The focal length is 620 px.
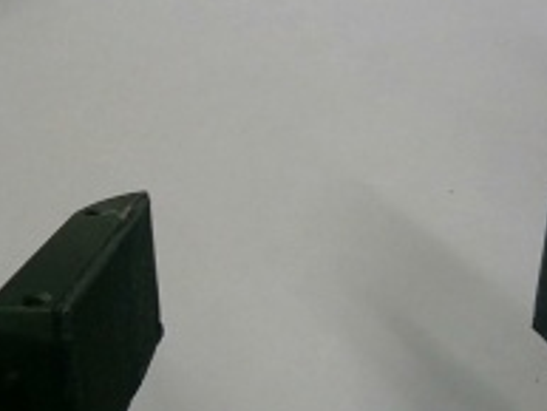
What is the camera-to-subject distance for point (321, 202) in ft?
0.615

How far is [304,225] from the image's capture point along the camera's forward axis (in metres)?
0.185

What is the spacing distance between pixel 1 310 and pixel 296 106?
15.3 cm

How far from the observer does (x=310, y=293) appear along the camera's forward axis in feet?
0.567

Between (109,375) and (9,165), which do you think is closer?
(109,375)

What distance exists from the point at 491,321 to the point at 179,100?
13.7cm

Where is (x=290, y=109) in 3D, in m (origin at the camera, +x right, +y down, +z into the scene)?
(0.006, -0.032, 0.211)

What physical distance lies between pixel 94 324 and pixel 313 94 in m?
0.148

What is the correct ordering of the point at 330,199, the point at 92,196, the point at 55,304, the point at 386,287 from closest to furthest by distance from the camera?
the point at 55,304 → the point at 386,287 → the point at 330,199 → the point at 92,196

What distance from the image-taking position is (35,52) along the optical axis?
0.275 m

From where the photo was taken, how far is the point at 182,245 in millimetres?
195

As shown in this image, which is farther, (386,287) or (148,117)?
(148,117)

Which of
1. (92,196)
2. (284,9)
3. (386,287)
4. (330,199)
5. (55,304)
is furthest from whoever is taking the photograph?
(284,9)

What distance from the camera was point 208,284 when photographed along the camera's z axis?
0.605 feet

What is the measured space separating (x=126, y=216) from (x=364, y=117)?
0.396ft

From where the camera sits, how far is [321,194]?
18.9 cm

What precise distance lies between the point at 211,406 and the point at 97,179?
0.097 metres

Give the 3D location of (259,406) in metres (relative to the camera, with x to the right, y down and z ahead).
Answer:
(-0.004, 0.053, 0.160)

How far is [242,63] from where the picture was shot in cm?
23.1

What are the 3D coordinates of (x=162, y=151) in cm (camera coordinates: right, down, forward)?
(-3.8, -1.8, 21.9)

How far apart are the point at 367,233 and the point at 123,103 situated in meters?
0.114

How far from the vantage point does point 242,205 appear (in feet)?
0.644

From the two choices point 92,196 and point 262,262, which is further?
point 92,196
